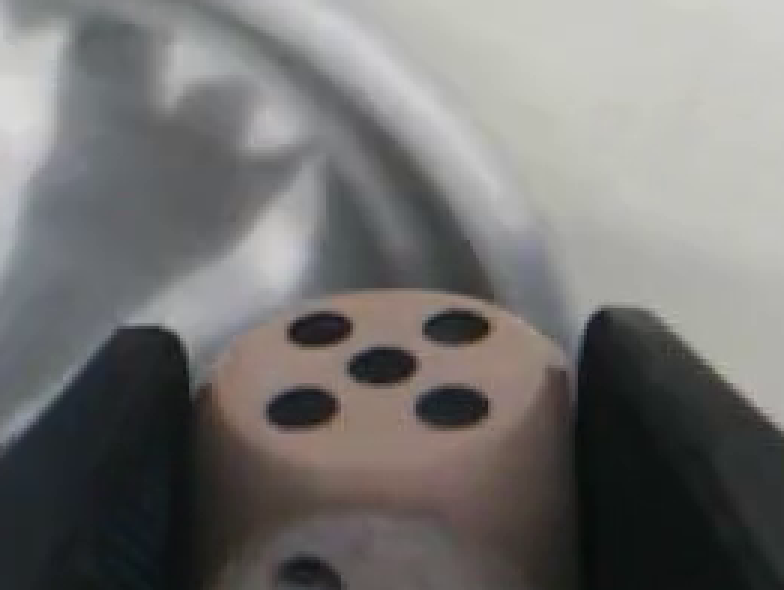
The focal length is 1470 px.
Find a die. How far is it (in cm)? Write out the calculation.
Pixel: (381, 435)
Edges: (195, 549), (572, 532)
Apparent span = √((572 - 195)² + (549 - 532)²) = 377 px
Real span ≈ 2.8 cm
Depth = focal length · real span / apparent span = 1470 · 2.8 / 377 = 10.9 cm
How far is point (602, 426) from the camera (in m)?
0.106
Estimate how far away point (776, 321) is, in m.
0.246
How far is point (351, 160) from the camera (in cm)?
22.3
